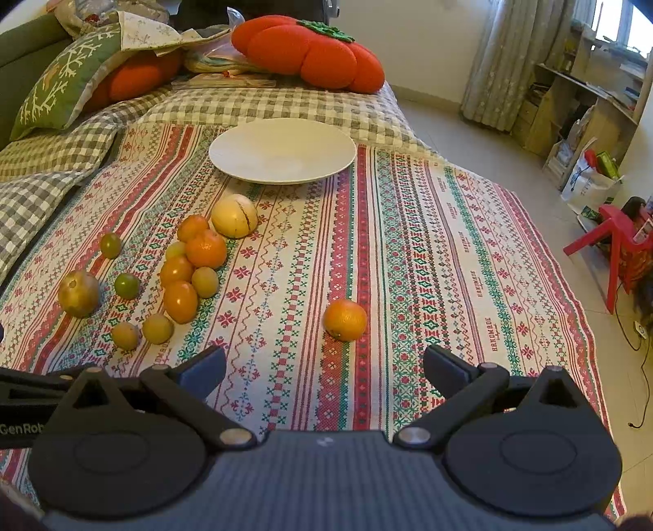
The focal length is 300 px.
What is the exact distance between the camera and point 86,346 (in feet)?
0.639

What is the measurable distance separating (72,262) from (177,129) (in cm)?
28.6

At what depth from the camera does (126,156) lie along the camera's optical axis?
0.413 m

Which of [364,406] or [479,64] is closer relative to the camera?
[364,406]

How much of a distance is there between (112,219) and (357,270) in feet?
1.014

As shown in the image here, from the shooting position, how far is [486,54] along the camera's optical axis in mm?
1390

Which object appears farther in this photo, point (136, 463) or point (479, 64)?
point (479, 64)

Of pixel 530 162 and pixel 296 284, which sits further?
pixel 530 162

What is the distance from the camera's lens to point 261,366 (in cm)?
21.7

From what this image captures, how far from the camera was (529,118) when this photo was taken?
154.9 cm

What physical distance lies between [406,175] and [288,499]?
45.8 cm

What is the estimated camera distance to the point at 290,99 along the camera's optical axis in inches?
17.95

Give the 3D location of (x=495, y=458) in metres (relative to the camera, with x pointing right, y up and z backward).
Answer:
(0.032, -0.034, -0.043)

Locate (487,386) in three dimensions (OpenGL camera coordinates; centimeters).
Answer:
(4.6, -3.0, -7.3)

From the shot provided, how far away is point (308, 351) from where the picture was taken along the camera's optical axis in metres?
0.233

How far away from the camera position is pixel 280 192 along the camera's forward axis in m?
0.366

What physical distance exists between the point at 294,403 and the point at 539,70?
96.72 inches
